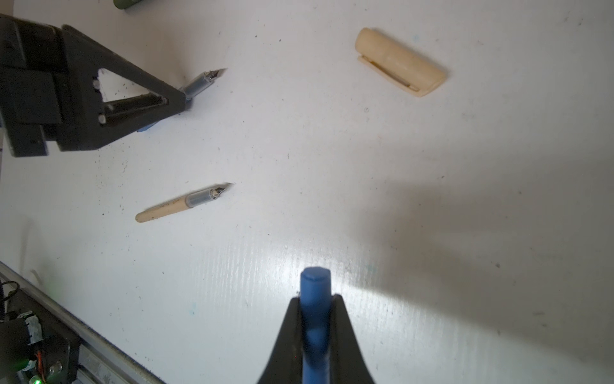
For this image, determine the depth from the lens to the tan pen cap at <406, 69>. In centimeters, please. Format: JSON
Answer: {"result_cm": 12.7}
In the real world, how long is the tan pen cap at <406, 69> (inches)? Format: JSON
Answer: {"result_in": 2.2}
